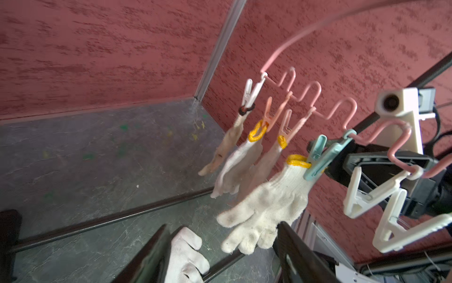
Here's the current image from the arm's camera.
Question: If the image gets a direction arrow showing which way the gripper must move to reach the teal clothespin at 328,155, does it point right or left?
Answer: right

Question: Filling the blank in 'the white glove at 187,260 is to the ___ of the white clothespin at 358,202', which word makes it true, left or right?
Answer: left

Question: Moving the white glove at 187,260 and the white clothespin at 358,202 only sideways so that one eclipses the other as seen from the camera, which gets eclipsed, the white glove at 187,260 or the white clothespin at 358,202?
Answer: the white glove

Question: Using column numbers that increase to the right, is the column of the teal clothespin at 328,155 the bigger number compared with the white glove at 187,260?
Answer: yes

Question: Relative to the white clothespin at 358,202, is steering to the left a move toward or away from it?
Answer: away from

Question: Taking the top-left corner as the origin, which would have the maximum y pixel coordinate, the white glove at 187,260 or the white clothespin at 358,202?
Answer: the white glove

